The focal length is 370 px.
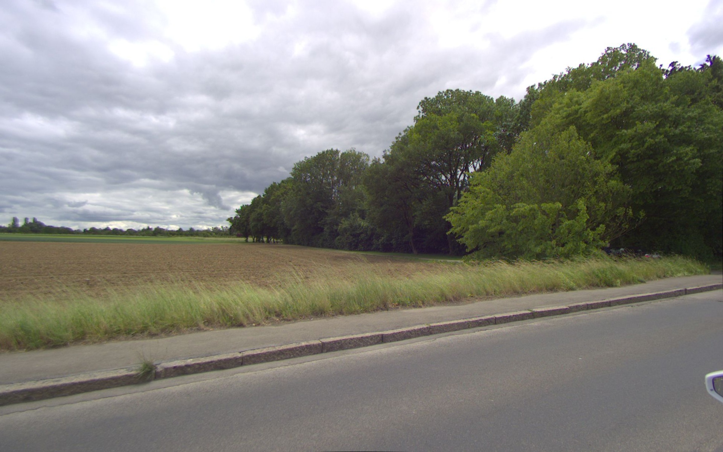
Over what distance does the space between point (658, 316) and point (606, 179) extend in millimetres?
16983

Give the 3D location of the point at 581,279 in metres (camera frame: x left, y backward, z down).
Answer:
(-6.91, -11.78, 1.56)

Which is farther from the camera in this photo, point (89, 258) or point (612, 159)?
point (89, 258)

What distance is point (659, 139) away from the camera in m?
20.0

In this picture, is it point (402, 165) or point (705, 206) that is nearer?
point (705, 206)

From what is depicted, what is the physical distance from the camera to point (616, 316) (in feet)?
24.0

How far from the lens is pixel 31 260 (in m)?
32.7

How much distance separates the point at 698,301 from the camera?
9074 mm

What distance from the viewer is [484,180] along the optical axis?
21.9 meters

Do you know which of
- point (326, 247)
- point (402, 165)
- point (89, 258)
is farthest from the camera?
point (326, 247)

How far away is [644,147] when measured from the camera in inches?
845

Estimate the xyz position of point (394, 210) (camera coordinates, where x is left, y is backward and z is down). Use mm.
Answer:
(-4251, -53150, -2529)

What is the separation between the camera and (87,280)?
1996cm

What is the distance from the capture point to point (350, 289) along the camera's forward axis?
311 inches

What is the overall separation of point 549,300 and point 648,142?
18.2 m

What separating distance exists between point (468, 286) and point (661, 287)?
587cm

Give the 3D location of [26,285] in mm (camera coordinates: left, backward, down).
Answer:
(16618, -18222, 2675)

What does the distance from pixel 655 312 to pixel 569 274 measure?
400 centimetres

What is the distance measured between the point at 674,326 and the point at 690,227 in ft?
80.3

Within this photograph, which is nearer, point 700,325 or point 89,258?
point 700,325

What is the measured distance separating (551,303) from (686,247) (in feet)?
76.0

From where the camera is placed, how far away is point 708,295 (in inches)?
402

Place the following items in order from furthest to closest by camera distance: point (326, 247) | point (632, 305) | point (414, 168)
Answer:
point (326, 247)
point (414, 168)
point (632, 305)
